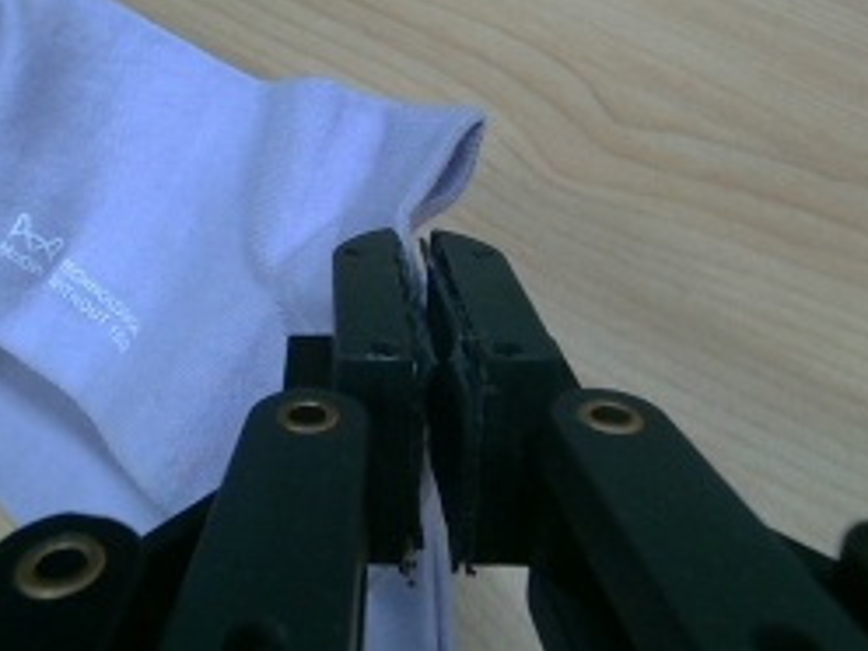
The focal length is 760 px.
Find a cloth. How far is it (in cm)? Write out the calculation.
Position in the image: (113, 194)
Opposite edges: (8, 508), (165, 33)
Size in pixels = √((165 - 8)² + (508 - 33)²) = 500 px
True size ≈ 12.0 cm
Depth = focal length × true size / size in pixels = 760 × 12.0 / 500 = 18.2 cm
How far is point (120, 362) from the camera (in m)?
0.154
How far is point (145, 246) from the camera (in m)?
0.165
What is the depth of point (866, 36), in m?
0.221
